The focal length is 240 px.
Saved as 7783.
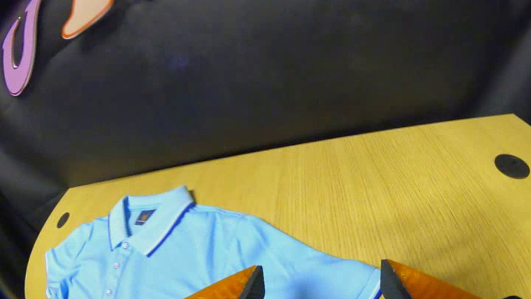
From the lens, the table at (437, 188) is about 18.9 cm away.
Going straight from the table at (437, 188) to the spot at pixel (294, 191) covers 15.5 cm.
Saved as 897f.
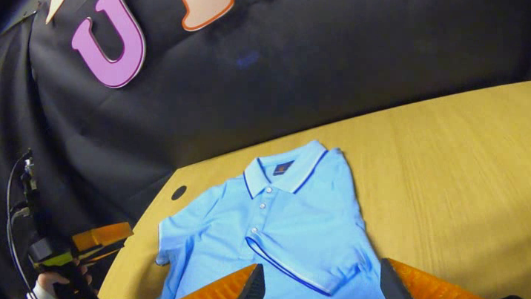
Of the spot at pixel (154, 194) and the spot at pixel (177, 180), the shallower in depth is the spot at pixel (177, 180).
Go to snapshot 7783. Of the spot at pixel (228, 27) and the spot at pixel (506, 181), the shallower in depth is the spot at pixel (506, 181).
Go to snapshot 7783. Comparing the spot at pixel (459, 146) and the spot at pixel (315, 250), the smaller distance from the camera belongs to the spot at pixel (315, 250).
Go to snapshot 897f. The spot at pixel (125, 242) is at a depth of 52.0 cm.
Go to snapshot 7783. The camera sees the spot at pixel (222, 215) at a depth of 26.3 cm.
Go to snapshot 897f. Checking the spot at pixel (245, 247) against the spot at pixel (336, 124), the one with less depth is the spot at pixel (245, 247).
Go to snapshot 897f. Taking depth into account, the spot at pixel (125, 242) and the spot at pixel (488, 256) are 73.3 cm apart.
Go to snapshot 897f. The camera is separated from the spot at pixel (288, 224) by 28.6 cm.
